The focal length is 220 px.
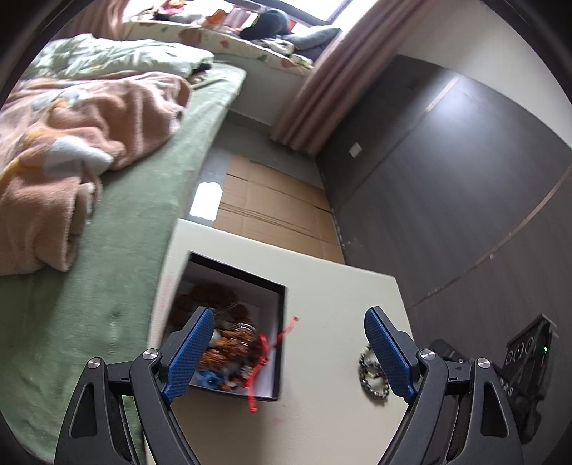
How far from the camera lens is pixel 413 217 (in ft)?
2.63

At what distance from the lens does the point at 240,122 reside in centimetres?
143.9

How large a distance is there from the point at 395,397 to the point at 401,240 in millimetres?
701

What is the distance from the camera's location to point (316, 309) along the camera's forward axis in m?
0.30

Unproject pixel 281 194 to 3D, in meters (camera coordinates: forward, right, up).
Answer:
(1.202, -0.037, 0.303)

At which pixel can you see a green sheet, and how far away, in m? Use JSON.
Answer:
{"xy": [118, 279], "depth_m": 0.180}

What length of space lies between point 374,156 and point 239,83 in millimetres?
819

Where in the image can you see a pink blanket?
(72, 143)

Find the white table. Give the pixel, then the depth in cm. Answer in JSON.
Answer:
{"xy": [329, 286], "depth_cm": 33.5}

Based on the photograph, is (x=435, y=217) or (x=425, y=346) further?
(x=435, y=217)

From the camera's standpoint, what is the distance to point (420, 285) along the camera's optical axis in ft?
2.30

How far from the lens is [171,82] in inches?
14.19

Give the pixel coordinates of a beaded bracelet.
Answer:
[372, 376]

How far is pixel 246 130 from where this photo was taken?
1.47 meters

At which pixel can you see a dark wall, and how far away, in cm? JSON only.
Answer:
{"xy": [447, 186], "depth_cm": 66.4}

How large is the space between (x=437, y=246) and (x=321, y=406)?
711 mm

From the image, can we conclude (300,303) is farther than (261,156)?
No

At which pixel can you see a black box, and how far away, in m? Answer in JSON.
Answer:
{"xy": [275, 343], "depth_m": 0.184}

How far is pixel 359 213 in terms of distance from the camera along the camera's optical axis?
1.12m

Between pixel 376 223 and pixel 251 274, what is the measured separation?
0.92 meters

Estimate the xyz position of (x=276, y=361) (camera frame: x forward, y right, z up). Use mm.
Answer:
(172, -9, -97)

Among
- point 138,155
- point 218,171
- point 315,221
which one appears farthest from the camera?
point 315,221

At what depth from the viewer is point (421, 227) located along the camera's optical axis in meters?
0.75
